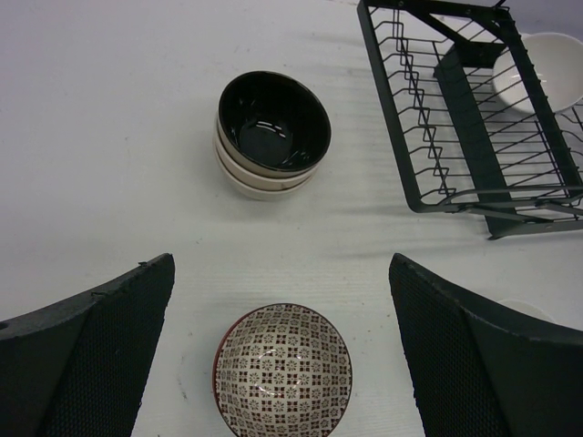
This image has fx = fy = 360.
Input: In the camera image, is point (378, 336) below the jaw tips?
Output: Yes.
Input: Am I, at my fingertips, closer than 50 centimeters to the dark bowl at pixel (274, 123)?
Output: Yes.
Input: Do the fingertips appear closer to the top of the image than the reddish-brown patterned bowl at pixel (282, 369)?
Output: Yes.
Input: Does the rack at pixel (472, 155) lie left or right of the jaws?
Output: Right.
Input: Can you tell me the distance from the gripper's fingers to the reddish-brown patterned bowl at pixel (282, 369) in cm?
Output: Approximately 22.6 centimeters.
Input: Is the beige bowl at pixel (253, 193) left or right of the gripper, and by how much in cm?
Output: 3.6 centimeters to the left.
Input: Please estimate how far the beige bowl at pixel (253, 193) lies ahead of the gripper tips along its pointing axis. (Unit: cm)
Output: Approximately 18.8 centimeters.
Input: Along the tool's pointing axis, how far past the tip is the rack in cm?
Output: Approximately 30.1 centimeters.
